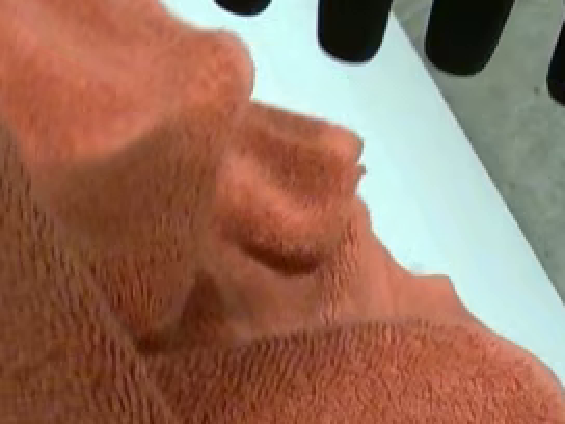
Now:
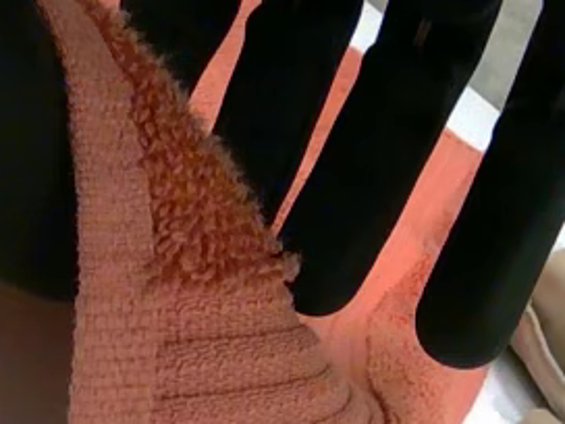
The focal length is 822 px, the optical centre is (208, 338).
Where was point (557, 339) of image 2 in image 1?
out of view
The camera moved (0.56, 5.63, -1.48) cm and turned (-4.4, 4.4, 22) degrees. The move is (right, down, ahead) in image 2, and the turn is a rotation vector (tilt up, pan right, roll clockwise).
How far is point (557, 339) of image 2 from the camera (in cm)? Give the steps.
Match in image 1: out of view, so can't triangulate
Depth by eye ≈ 25.4 cm
